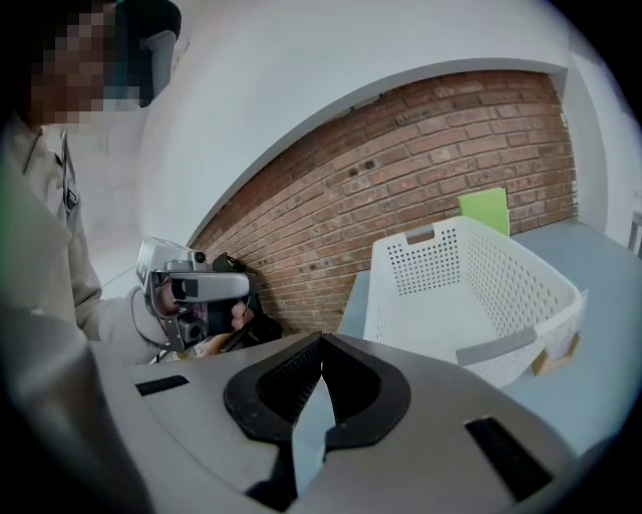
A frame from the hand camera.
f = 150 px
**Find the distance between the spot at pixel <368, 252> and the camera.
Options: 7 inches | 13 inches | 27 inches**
27 inches

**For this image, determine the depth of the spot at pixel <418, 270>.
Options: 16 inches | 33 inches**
16 inches

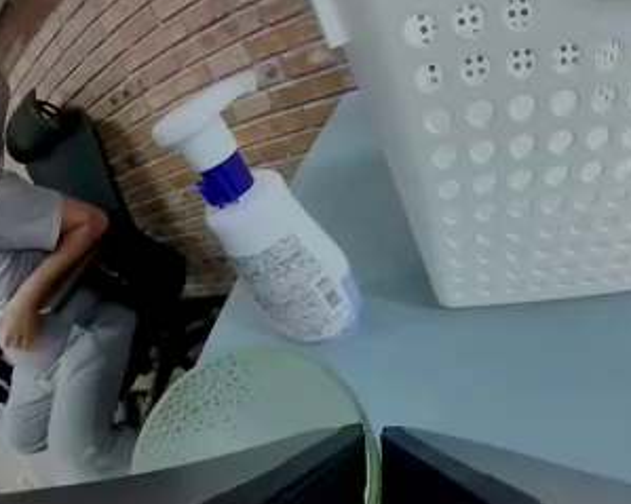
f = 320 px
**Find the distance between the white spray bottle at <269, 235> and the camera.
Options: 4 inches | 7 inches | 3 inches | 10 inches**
7 inches

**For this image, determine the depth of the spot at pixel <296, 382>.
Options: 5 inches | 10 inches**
5 inches

